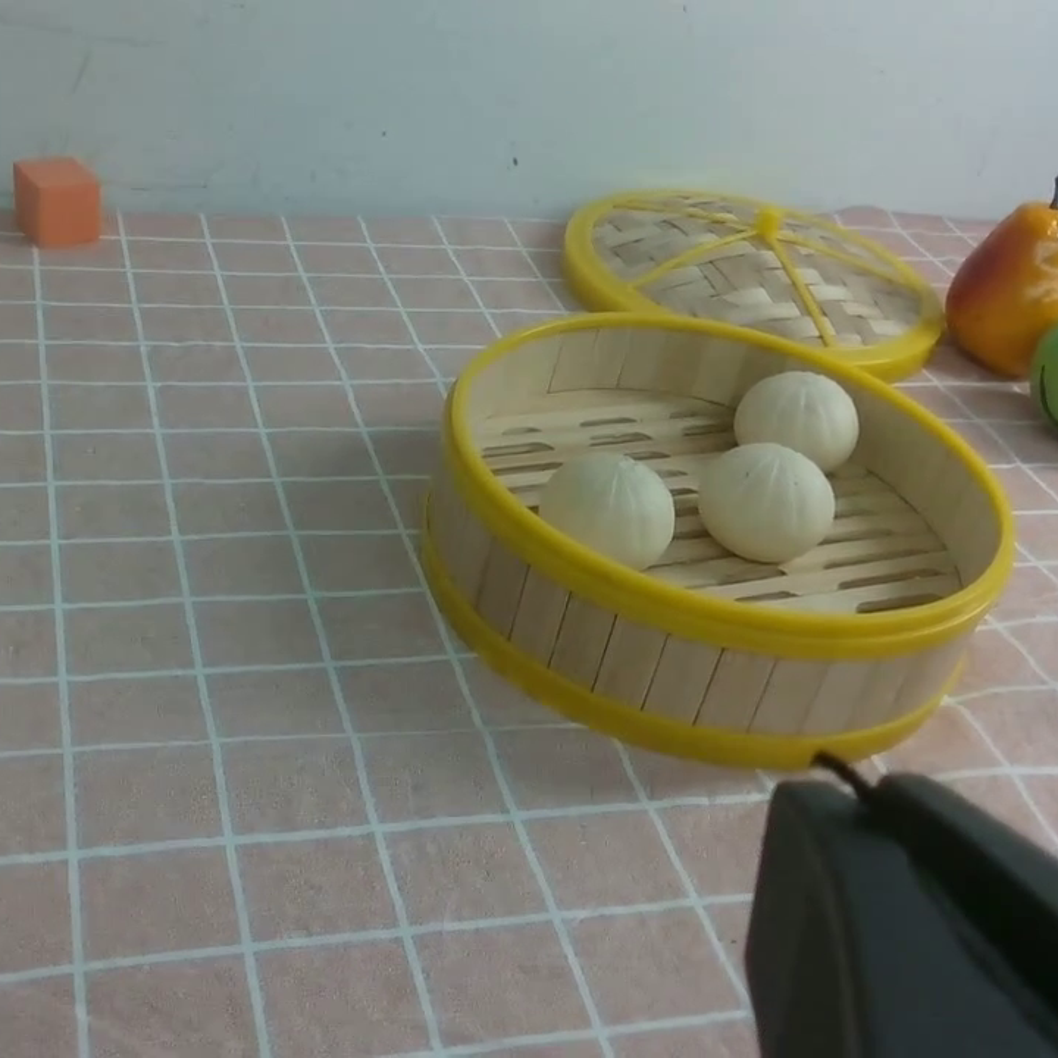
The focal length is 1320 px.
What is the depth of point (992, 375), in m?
0.757
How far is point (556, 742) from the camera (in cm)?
46.7
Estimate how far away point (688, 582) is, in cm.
50.7
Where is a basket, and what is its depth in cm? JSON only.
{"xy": [738, 663], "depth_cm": 43.8}
